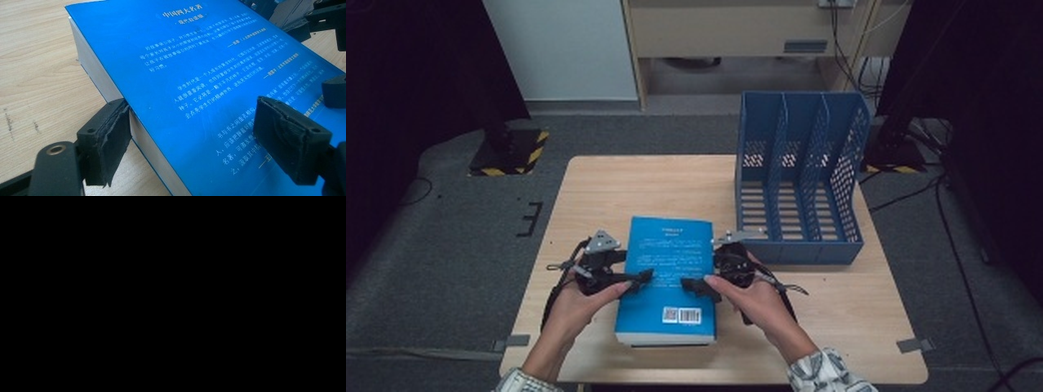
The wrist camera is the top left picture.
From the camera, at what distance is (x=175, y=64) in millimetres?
106

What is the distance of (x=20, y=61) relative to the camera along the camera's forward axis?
224 mm

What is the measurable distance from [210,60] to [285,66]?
0.205 feet

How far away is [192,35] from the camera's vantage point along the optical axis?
132mm

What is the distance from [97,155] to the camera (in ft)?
0.208

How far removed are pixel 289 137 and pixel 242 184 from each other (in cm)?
2.9

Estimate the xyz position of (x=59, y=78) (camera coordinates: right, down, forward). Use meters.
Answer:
(-0.142, -0.025, 0.219)

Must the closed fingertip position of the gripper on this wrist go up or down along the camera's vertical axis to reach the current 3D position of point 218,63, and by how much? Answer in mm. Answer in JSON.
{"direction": "up", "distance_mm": 30}

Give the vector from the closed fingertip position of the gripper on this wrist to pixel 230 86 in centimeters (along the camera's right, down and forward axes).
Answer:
(2.4, -1.3, -0.7)

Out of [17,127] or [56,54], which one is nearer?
[17,127]

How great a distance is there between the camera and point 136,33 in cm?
12.0

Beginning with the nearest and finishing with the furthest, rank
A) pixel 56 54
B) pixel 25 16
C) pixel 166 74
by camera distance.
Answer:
1. pixel 166 74
2. pixel 56 54
3. pixel 25 16

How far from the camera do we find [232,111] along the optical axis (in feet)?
0.316

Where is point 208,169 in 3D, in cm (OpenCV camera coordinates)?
(1.6, 3.2, 7.8)

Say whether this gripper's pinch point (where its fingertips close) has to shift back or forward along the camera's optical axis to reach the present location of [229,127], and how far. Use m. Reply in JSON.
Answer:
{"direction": "back", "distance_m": 0.022}

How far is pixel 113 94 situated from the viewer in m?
0.104

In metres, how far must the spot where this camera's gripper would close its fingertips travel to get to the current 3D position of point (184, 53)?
0.036

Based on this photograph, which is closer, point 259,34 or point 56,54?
point 259,34

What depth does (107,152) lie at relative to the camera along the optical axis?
0.068m

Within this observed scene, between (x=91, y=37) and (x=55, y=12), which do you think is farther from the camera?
(x=55, y=12)

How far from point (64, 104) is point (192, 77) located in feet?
0.554

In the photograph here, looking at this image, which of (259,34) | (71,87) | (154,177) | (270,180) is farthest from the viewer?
(71,87)

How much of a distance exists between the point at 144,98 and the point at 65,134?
142 millimetres

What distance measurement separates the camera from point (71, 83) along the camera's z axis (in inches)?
8.57

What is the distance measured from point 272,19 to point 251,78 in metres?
0.185

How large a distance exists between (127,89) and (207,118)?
0.044m

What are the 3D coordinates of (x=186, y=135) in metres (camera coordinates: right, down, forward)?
(0.007, 0.018, 0.084)
